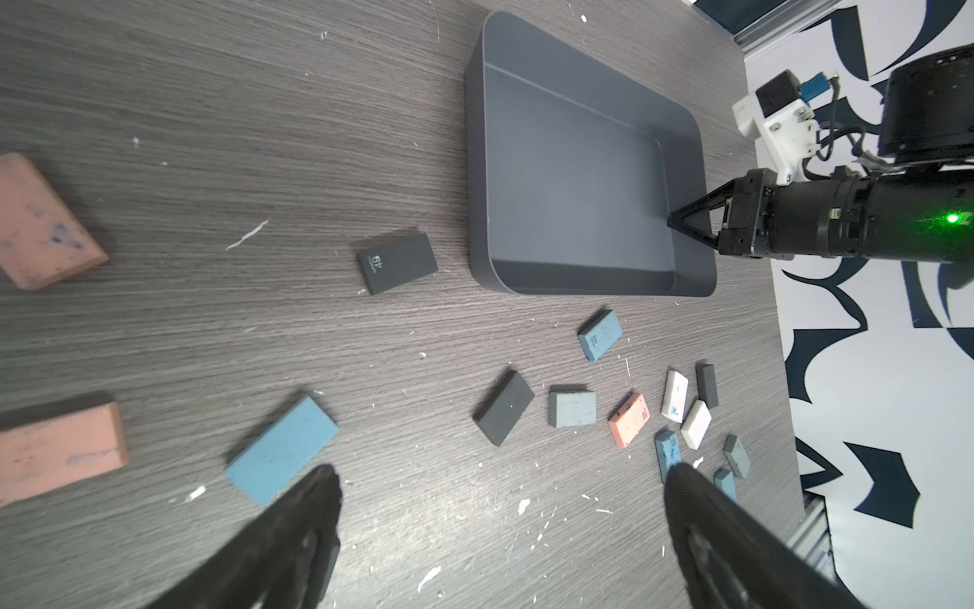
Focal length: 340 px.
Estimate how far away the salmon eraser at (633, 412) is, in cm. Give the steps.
True size ≈ 4.8 cm
Edges: (614, 437), (645, 399)
Size in the image = √((645 - 614)² + (437 - 399)²) = 49 px
Depth = focal length × true size / size in the image = 340 × 4.8 / 49 = 33.3 cm
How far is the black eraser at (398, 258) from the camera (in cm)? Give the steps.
True size ≈ 4.7 cm
Edges: (361, 273), (431, 247)
Size in the image = √((431 - 361)² + (273 - 247)²) = 75 px
Depth = focal length × true size / size in the image = 340 × 4.7 / 75 = 21.3 cm
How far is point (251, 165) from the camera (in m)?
0.18
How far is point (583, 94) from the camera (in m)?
0.32
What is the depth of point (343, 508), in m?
0.19
